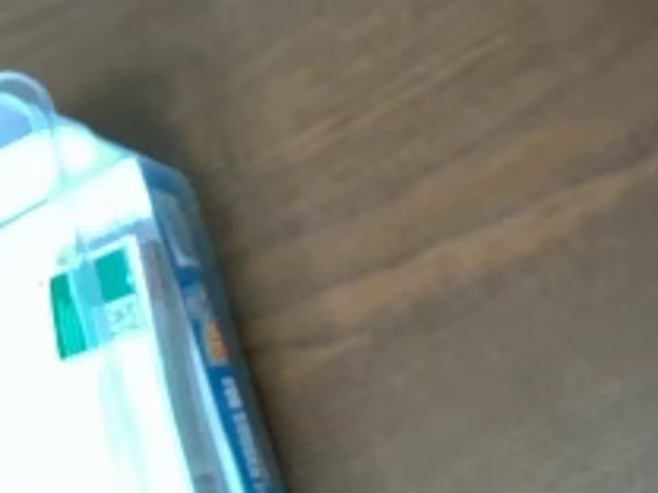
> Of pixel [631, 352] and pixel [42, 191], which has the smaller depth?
pixel [631, 352]
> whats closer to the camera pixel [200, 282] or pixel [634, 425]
pixel [634, 425]
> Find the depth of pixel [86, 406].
39.6 centimeters
